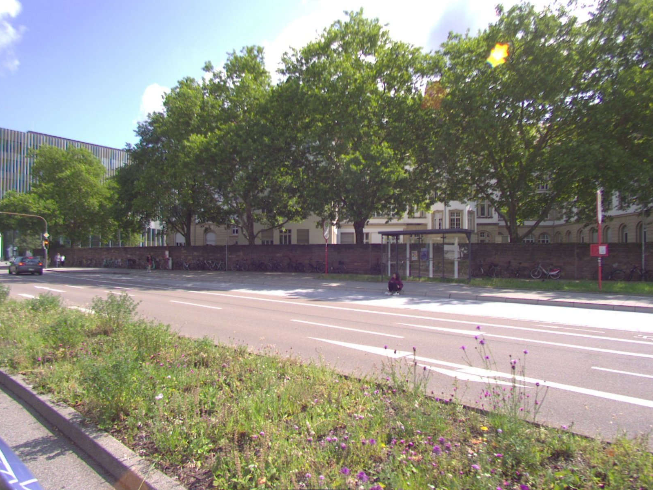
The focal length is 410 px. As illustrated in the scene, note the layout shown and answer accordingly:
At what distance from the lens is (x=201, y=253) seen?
3717cm

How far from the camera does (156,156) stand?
32.8 m

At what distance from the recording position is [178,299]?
1440cm

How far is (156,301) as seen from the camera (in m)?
13.6

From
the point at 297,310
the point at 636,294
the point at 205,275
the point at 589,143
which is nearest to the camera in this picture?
the point at 297,310

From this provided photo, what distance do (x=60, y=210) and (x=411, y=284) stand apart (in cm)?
4994

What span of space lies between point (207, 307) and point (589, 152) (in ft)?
61.6

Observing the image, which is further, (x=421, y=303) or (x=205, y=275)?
(x=205, y=275)

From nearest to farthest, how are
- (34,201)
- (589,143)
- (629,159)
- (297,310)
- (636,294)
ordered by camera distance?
1. (297,310)
2. (636,294)
3. (629,159)
4. (589,143)
5. (34,201)

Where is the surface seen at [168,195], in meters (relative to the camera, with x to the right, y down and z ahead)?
(-13.32, -4.05, 34.11)

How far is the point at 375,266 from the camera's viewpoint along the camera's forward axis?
29.6m

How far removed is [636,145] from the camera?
2175 centimetres

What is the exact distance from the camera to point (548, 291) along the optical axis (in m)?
15.4

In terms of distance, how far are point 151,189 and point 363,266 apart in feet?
56.5

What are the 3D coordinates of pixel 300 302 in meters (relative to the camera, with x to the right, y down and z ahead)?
(-0.94, 1.98, 14.42)

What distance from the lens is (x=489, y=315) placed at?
11.4 metres

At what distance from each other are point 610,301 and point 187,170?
23386 millimetres

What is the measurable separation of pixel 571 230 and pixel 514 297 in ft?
165

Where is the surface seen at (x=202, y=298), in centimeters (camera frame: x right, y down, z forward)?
(-466, 195, 1515)

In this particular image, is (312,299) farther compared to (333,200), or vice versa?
(333,200)

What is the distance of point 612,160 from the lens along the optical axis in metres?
19.5

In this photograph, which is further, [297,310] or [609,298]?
[609,298]

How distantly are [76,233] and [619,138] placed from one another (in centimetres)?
5827
